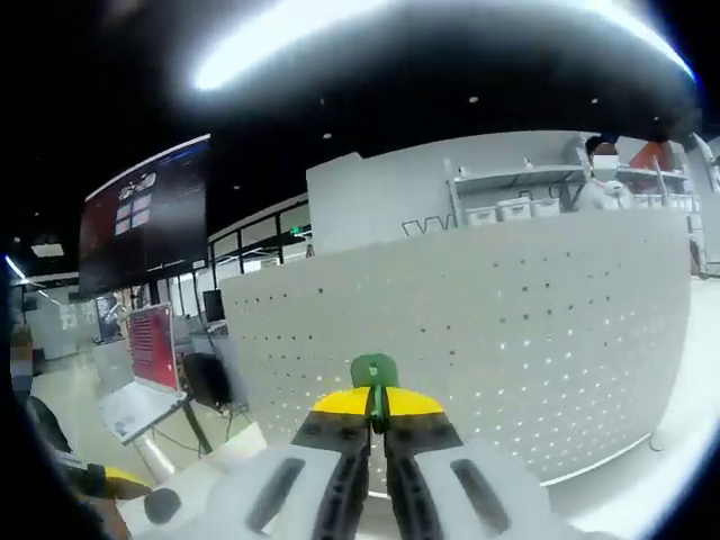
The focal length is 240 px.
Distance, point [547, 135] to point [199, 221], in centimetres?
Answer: approximately 353.9 centimetres
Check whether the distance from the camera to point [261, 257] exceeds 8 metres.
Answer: no
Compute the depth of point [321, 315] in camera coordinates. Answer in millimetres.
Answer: approximately 256 millimetres
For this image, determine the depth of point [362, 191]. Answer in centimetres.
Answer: approximately 274.8 centimetres
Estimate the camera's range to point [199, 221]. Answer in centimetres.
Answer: approximately 42.0 centimetres
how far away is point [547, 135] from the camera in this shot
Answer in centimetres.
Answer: approximately 206.4 centimetres
